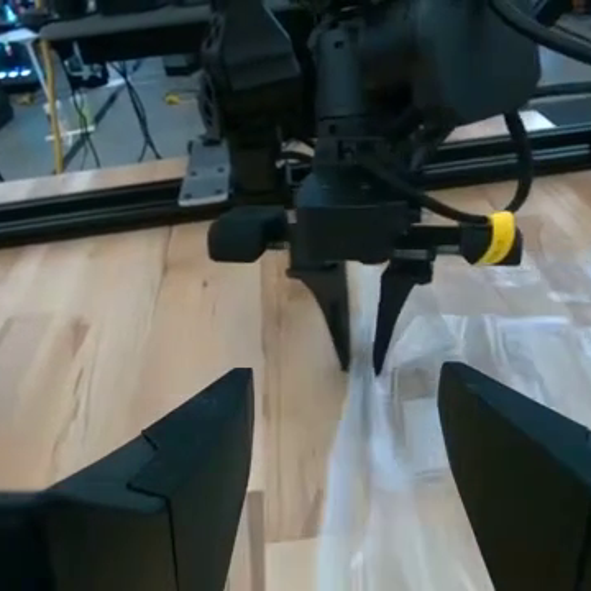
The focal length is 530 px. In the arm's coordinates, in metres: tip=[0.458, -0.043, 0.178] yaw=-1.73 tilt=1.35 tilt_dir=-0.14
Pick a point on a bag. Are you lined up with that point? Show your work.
Bag: pixel (560, 378)
Where the gripper would land if it went straight down: below the picture
Error right in the picture ~ 0.133 m
Error up in the picture ~ 0.169 m
Picture right, in the arm's axes = (cos(yaw), sin(yaw)) = (cos(-1.73), sin(-1.73)) = (-0.159, -0.987)
Picture up, in the arm's axes = (-sin(yaw), cos(yaw)) = (0.987, -0.159)
Move = error right * picture right + error up * picture up = 0.133 * (-0.159, -0.987) + 0.169 * (0.987, -0.159) = (0.146, -0.158) m
Goal = tip + move = (0.458, -0.043) + (0.146, -0.158) = (0.604, -0.201) m
Distance to move = sqrt(0.146**2 + (-0.158)**2) = 0.215 m
Lined up (within 0.02 m)? 0.215 >= 0.02, so no
